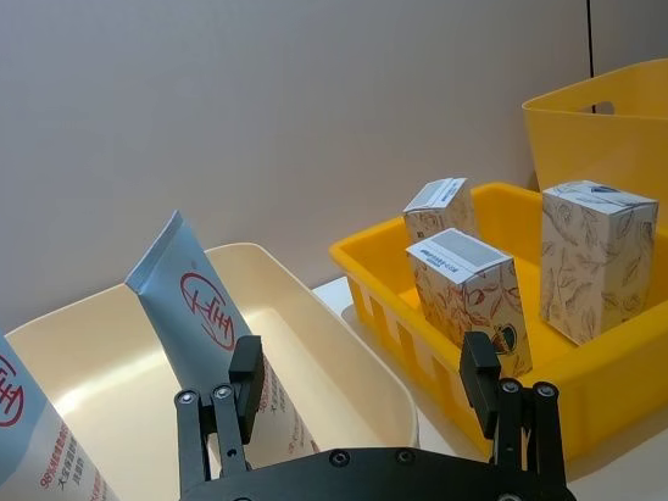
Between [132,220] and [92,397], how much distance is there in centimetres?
16.3

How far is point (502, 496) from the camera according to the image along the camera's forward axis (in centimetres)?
10.8

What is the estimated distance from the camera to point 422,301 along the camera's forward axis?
0.312 metres

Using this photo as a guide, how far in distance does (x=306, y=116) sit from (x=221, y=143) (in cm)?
8.4

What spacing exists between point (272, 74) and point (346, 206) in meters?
0.148

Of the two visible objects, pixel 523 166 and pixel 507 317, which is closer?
pixel 507 317

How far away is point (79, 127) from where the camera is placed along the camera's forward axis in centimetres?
40.1

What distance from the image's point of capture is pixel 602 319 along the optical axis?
11.33 inches

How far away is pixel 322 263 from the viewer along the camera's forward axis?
0.516 metres

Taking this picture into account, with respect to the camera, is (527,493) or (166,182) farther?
(166,182)

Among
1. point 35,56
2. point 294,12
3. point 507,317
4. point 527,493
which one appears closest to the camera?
point 527,493

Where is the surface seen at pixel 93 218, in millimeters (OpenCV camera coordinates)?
(-212, -28, 427)

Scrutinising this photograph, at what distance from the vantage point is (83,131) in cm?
40.3

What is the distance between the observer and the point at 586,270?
11.43 inches

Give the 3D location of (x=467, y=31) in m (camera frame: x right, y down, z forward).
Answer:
(0.137, -0.226, 0.491)

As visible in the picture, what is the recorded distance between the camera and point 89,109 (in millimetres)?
399

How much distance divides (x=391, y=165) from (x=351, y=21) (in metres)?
0.144

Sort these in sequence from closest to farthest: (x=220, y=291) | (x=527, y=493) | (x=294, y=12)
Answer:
(x=527, y=493) < (x=220, y=291) < (x=294, y=12)

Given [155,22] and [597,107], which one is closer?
[155,22]

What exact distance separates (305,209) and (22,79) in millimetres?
257

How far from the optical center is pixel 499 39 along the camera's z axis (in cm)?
50.7

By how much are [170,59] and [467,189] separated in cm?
27.0

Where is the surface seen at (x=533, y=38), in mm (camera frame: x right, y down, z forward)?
(218, -232, 520)
